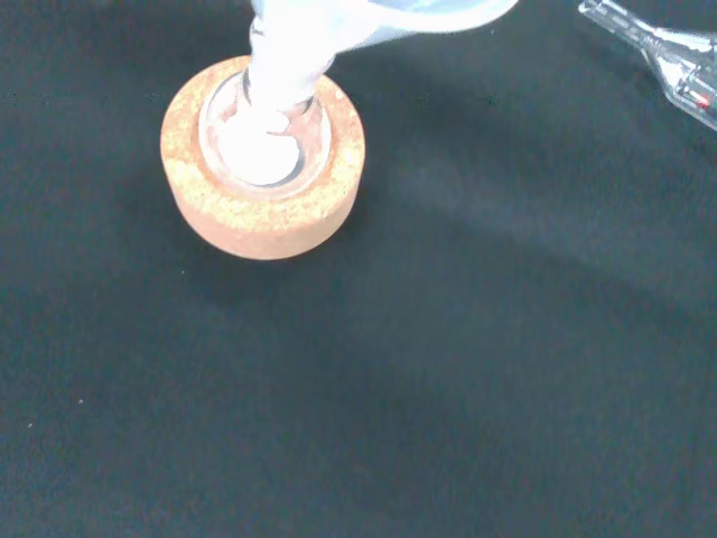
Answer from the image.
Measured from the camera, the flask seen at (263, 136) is 25 cm away.
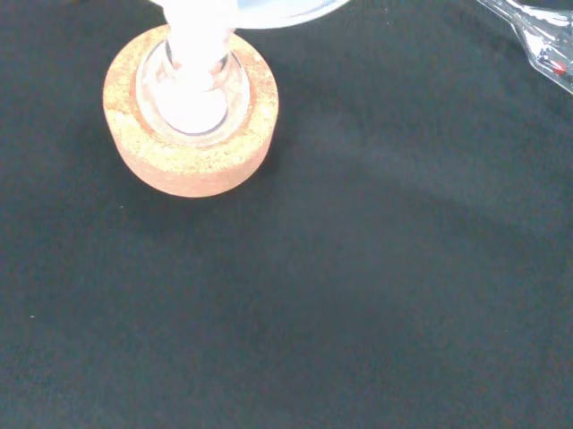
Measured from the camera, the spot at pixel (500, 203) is 29 cm away.
